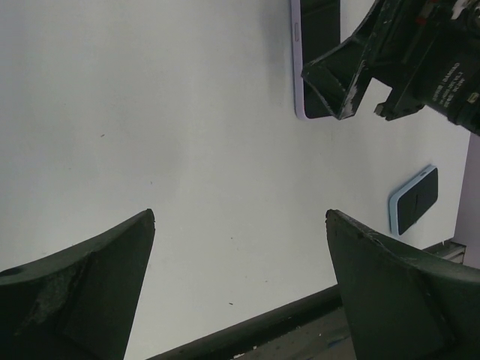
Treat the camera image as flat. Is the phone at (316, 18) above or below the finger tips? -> The phone at (316, 18) appears above the finger tips in the camera image.
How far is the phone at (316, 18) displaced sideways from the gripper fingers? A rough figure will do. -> I'd say 3 in right.
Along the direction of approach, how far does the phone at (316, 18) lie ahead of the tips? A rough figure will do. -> 11 in ahead.
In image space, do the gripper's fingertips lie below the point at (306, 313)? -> No.
